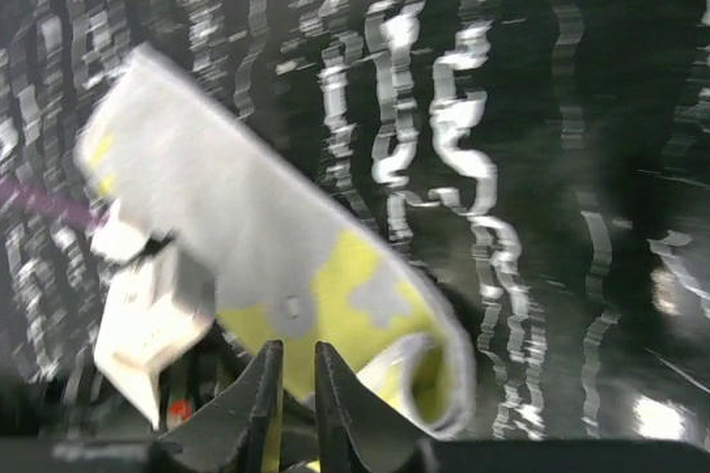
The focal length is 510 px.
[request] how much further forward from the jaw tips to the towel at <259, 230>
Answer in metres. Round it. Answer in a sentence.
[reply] Along the tool axis, the towel at <259, 230> sits beyond the tool tip by 0.18 m.
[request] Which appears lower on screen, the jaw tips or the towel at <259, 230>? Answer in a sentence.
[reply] The jaw tips are lower in the shot.
